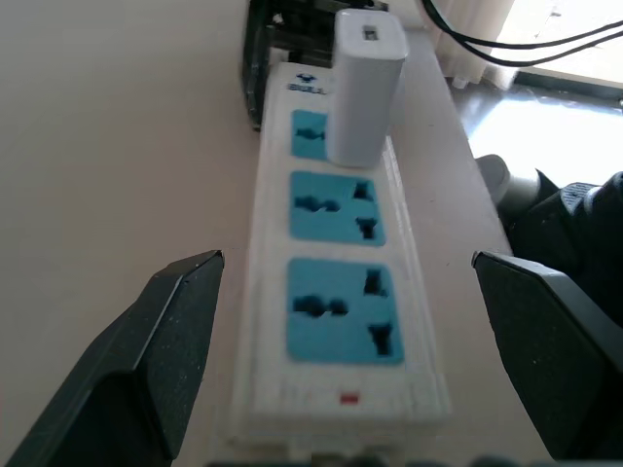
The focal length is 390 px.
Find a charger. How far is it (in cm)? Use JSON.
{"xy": [362, 88], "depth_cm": 13.4}
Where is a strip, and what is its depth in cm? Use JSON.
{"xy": [336, 282], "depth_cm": 12.2}
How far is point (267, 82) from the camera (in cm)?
20.3
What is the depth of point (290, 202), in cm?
14.4
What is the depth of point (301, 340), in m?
0.108
